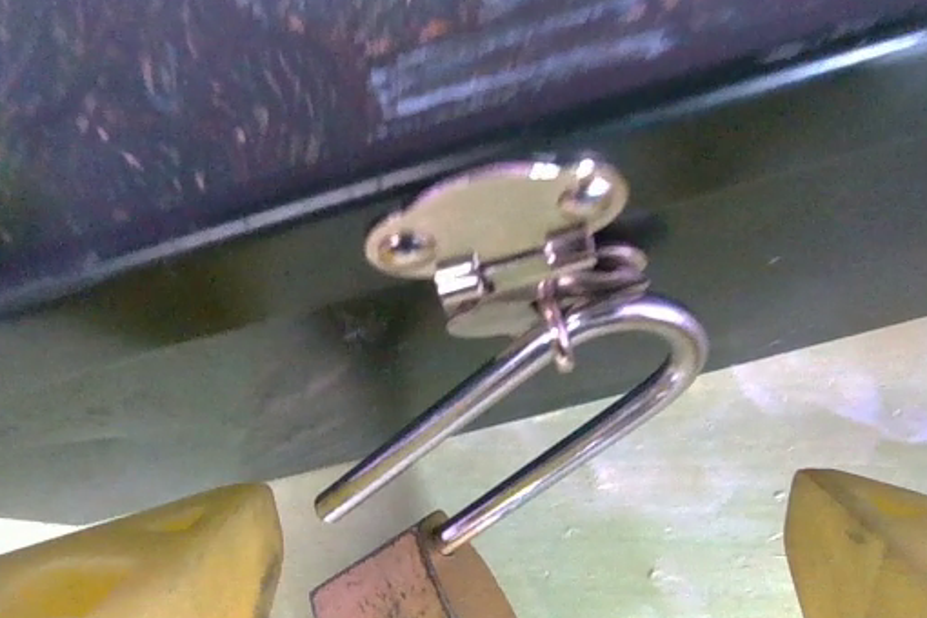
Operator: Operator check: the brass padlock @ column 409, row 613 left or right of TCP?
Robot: From what I can see, left.
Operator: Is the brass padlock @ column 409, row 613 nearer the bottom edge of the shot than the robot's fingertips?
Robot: Yes.
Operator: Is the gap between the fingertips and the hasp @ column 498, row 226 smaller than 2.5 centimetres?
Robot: no
